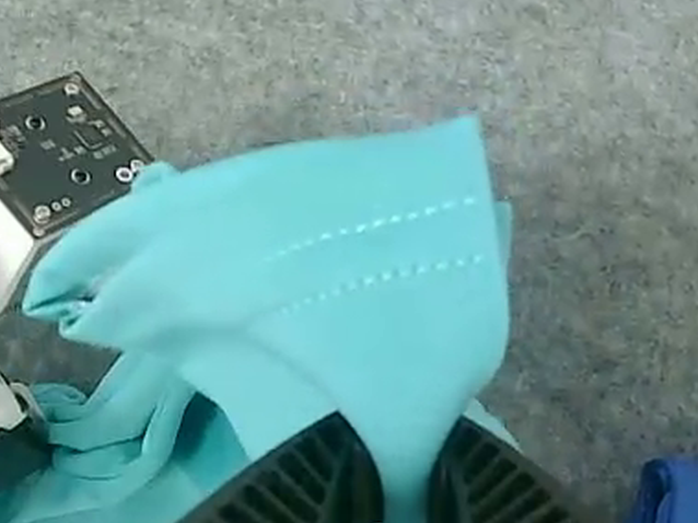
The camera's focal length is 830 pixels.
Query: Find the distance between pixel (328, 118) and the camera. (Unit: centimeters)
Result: It's 36.0 centimeters away.
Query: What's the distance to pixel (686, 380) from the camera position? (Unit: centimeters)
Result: 34.1 centimeters or so.
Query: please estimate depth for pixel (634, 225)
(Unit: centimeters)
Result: That's 35.6 centimeters.
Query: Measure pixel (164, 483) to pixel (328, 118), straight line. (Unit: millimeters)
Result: About 165 millimeters apart.
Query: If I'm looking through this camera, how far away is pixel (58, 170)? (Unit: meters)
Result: It's roughly 0.219 meters from the lens.
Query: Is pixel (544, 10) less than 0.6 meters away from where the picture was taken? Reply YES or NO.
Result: YES
